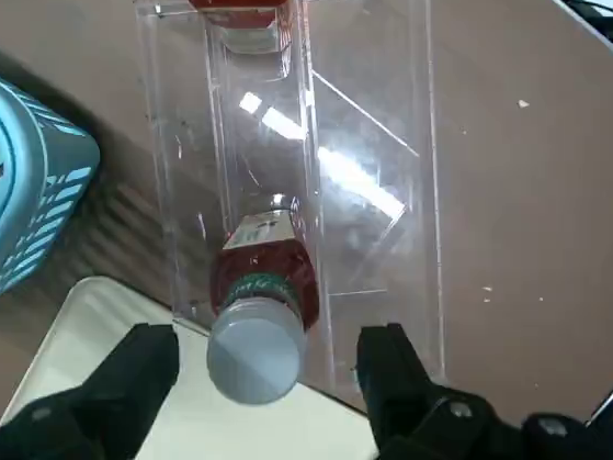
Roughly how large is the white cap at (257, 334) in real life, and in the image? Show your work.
Actual span ≈ 4.2 cm
Edges: (249, 403), (262, 297)
Apparent span = √((262 − 249)² + (403 − 297)²) = 107 px
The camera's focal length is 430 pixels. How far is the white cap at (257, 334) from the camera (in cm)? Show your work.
Depth = focal length × actual span ÷ apparent span = 430 × 4.2 ÷ 107 = 16.9 cm
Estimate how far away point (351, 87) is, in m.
0.428
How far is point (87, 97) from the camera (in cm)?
42.5
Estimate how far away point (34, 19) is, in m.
0.415
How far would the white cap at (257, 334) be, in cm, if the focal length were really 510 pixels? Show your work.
Depth = focal length × actual span ÷ apparent span = 510 × 4.2 ÷ 107 = 20.0 cm
